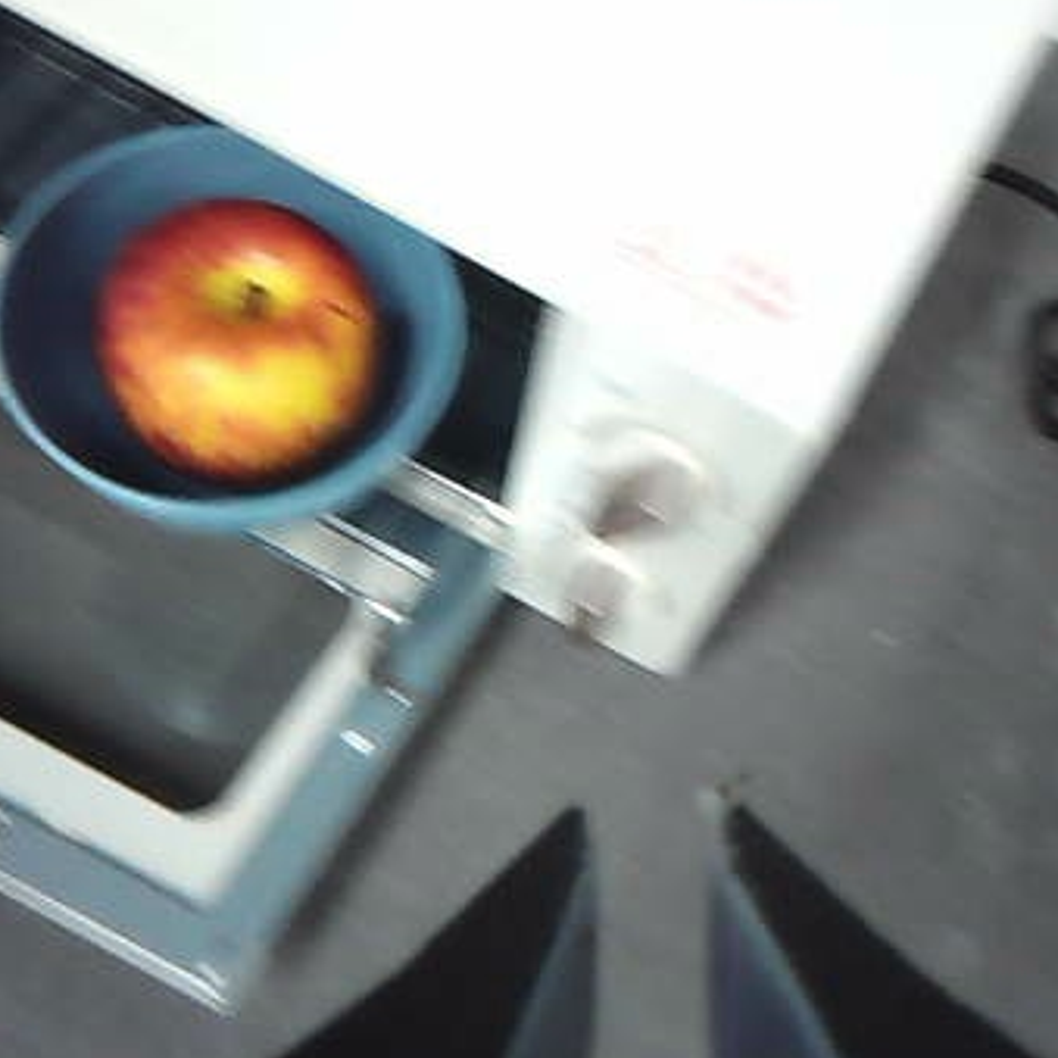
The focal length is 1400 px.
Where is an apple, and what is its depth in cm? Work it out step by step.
Pixel: (235, 338)
Edge pixels: (182, 211), (296, 467)
Size in pixels = √((296 - 182)² + (467 - 211)²) = 280 px
Real size ≈ 7.4 cm
Distance from the camera = focal length × real size / size in pixels = 1400 × 7.4 / 280 = 37.0 cm
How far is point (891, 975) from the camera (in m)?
0.096
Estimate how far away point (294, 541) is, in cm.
45.2
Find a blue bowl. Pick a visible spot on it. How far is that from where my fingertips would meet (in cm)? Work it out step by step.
Where the fingertips would meet: pixel (663, 841), depth ≈ 13.4 cm
Blue bowl: pixel (67, 232), depth ≈ 37.7 cm
Ahead = object depth - fingertip depth = 37.7 - 13.4 = 24.3 cm
Right of the fingertips ≈ -15.9 cm
Down from the fingertips ≈ -11.6 cm
Total distance = √(ahead² + right² + down²) = √(24.3² + (-15.9)² + (-11.6)²) = 31.3 cm
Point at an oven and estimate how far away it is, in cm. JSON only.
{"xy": [685, 104], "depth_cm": 33.7}
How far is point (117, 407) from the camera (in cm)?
37.2
